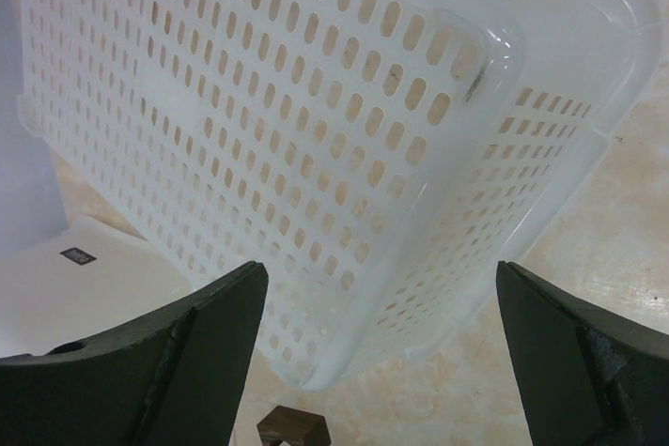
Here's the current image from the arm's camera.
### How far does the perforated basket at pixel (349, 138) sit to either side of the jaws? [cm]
Lining my fingers up with the perforated basket takes a sideways move of 1.1 cm left.

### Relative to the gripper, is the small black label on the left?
Yes

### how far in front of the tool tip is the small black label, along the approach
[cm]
The along-axis distance from the fingertips to the small black label works out to 15.7 cm.

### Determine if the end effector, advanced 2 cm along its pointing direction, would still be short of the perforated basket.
Yes

